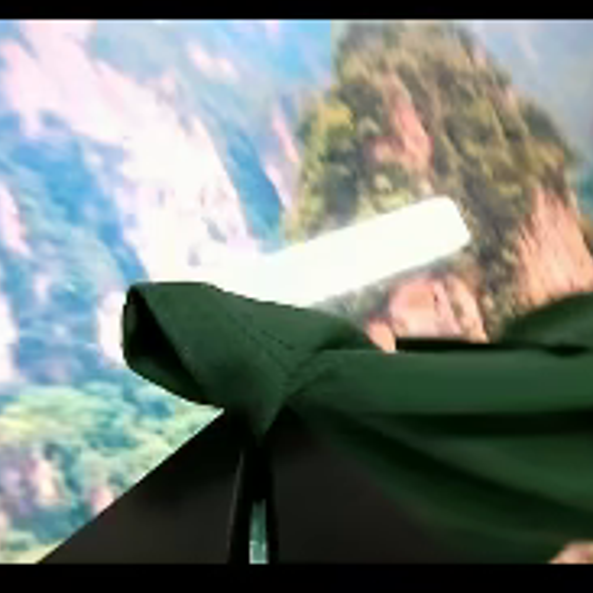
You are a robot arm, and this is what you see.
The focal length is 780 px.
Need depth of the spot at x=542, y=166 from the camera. approximately 64.8cm
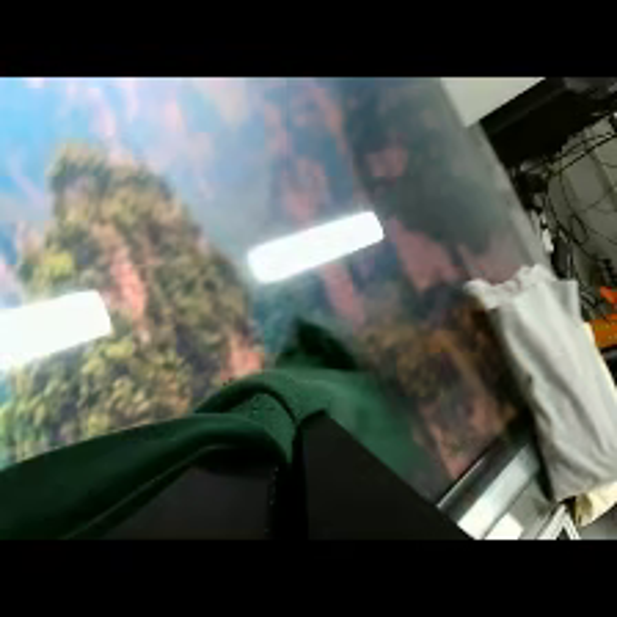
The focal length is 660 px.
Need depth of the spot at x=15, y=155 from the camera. approximately 53.6cm
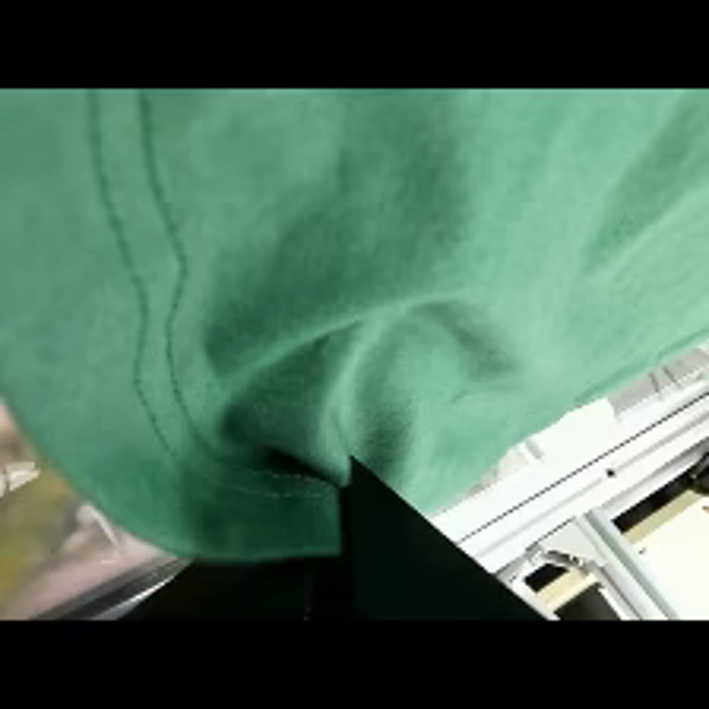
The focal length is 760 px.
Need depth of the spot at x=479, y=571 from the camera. approximately 11.5cm
